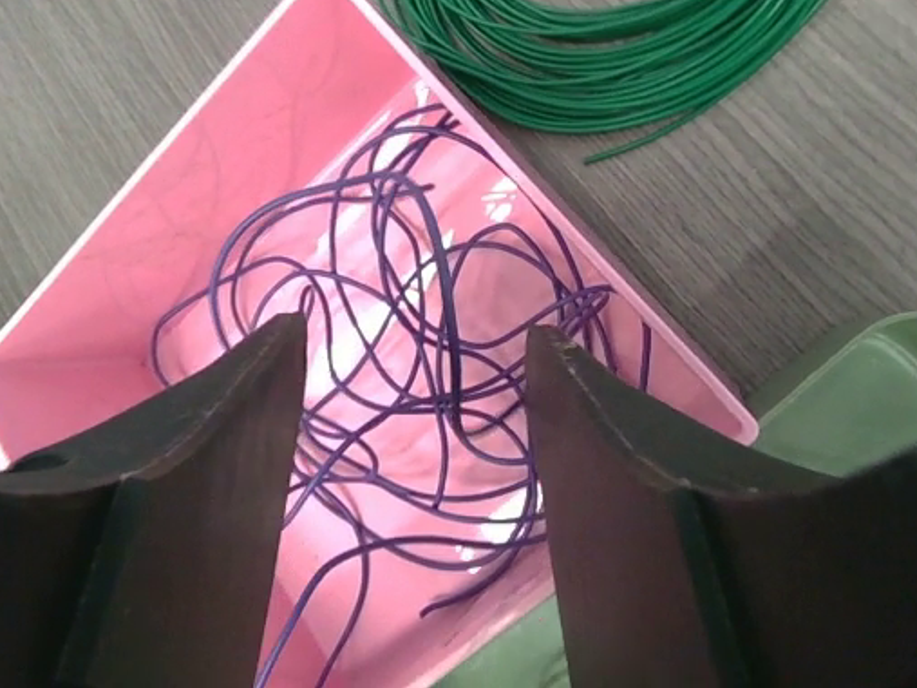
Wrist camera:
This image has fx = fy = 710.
How far should you strafe to line up with the green tray @ column 896, row 382?
1) 11.8 cm to the right
2) 11.8 cm to the left
-> 1
What depth would a depth sensor at the camera report for the green tray @ column 896, row 382?
1) 12.3 cm
2) 17.2 cm
-> 2
